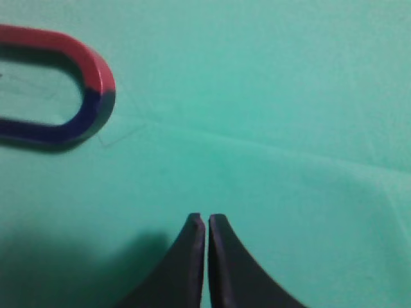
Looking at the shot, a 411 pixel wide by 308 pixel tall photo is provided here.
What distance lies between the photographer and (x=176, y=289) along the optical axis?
68 mm

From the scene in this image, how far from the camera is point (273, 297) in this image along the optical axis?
0.212ft
